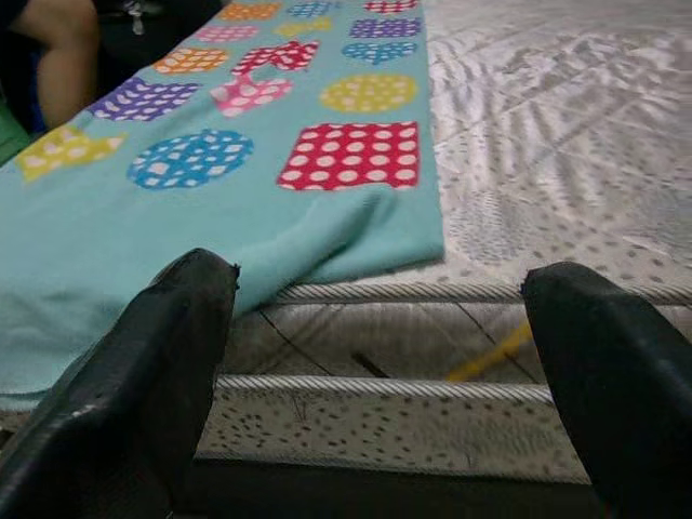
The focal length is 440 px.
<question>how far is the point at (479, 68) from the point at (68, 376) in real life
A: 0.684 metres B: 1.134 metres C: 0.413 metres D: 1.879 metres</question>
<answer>A</answer>
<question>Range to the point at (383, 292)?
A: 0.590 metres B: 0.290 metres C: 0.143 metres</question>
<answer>B</answer>
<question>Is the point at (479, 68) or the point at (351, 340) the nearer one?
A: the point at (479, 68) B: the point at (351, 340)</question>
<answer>B</answer>
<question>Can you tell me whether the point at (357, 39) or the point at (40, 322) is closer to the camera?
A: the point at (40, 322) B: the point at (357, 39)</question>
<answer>A</answer>
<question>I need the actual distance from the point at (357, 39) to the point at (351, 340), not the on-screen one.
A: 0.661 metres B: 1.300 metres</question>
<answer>A</answer>
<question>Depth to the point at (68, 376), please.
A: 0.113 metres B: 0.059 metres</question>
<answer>B</answer>
